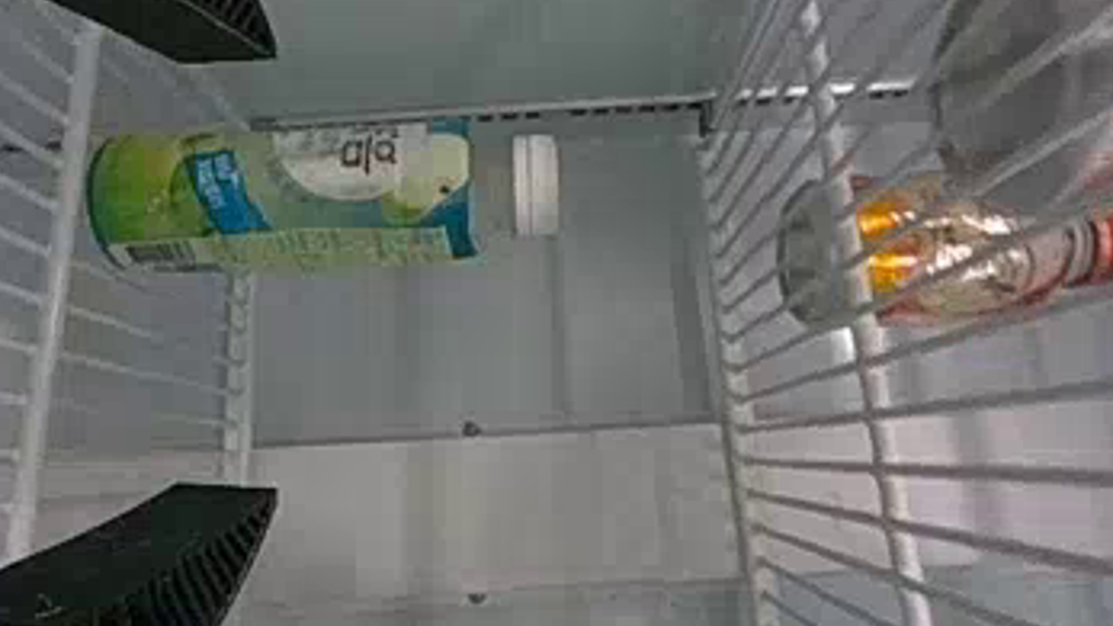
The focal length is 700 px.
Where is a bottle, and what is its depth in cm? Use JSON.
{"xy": [303, 200], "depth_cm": 25.6}
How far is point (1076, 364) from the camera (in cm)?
42.3
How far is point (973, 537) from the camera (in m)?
0.18
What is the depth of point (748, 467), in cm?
37.8
